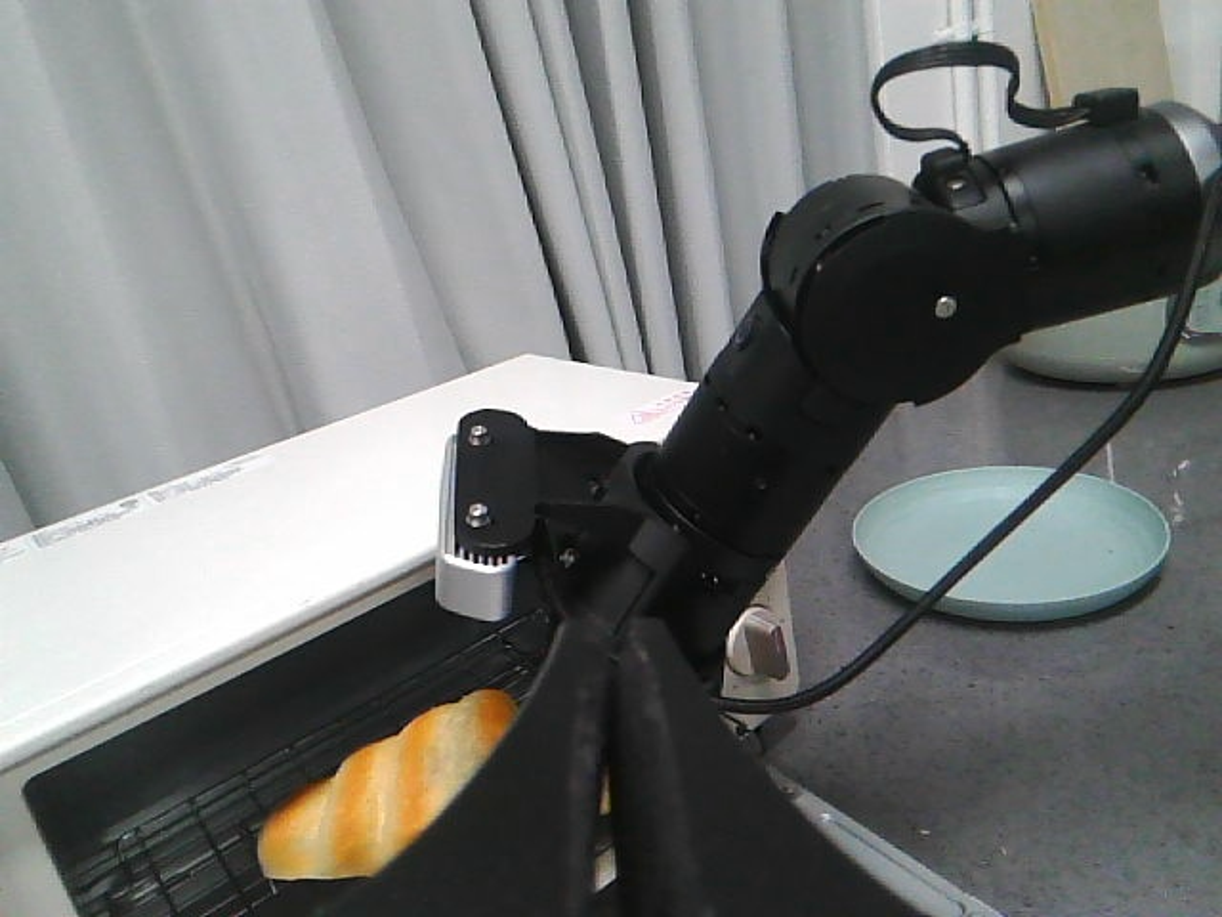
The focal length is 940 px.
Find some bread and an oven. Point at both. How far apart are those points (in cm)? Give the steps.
Bread: pixel (384, 791), depth ≈ 36.7 cm
Oven: pixel (251, 537), depth ≈ 39.1 cm
Gap across the image ≈ 11.3 cm
Depth gap = 39.1 − 36.7 = 2.4 cm
Distance = √(gap across the image² + depth gap²) = √(11.3² + 2.4²) = 11.6 cm
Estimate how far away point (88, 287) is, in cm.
56.2
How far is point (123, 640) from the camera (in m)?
0.325
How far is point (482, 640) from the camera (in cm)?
52.6
